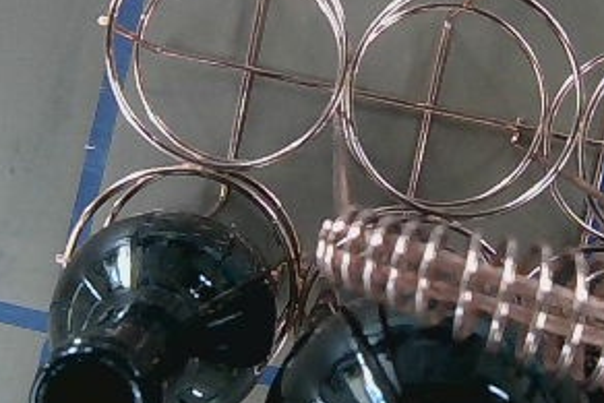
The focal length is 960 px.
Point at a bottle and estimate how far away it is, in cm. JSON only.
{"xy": [164, 302], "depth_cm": 26.3}
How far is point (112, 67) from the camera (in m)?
0.409
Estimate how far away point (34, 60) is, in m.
0.447
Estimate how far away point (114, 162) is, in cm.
45.3
